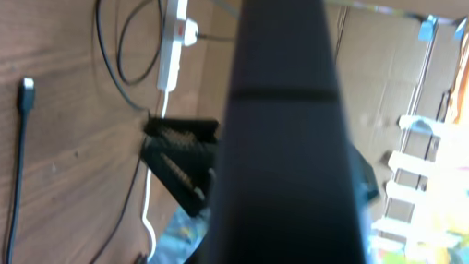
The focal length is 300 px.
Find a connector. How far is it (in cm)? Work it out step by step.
Position in the image: (25, 102)
Edges: (26, 78), (26, 113)
Size in the image = 113 − 78 = 35 px
Actual size ≈ 3.3 cm
Distance from the camera = focal length × actual size ÷ size in the image = 300 × 3.3 ÷ 35 = 28.3 cm
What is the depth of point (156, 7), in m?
0.55
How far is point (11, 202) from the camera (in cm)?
28.6
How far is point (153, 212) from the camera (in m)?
0.77
